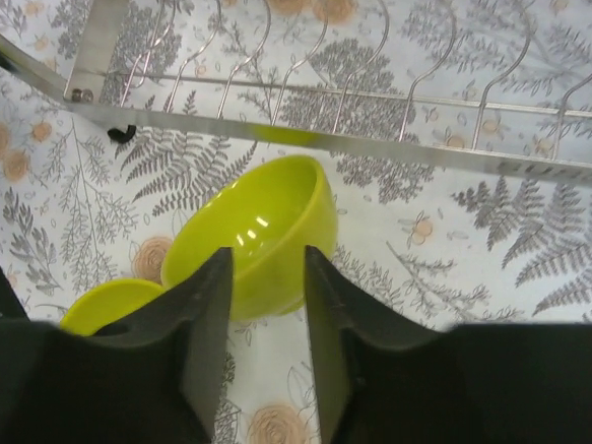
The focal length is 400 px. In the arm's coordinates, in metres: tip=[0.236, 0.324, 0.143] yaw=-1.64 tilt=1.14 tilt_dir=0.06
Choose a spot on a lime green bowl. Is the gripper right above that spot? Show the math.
Lime green bowl: pixel (276, 210)
Going straight down, the gripper lands at: (287, 264)
Gap right in the picture: about -0.021 m
Gap up in the picture: about 0.040 m
Picture right, in the arm's axes = (cos(yaw), sin(yaw)) = (cos(-1.64), sin(-1.64)) = (-0.069, -0.998)
Picture up, in the arm's axes = (-sin(yaw), cos(yaw)) = (0.998, -0.069)
Move = gap right * picture right + gap up * picture up = -0.021 * (-0.069, -0.998) + 0.040 * (0.998, -0.069) = (0.041, 0.018) m
Target = tip + move = (0.236, 0.324) + (0.041, 0.018) = (0.277, 0.342) m
Distance to move = sqrt(0.041^2 + 0.018^2) = 0.045 m
Lined up (within 0.02 m)? 0.045 >= 0.02, so no
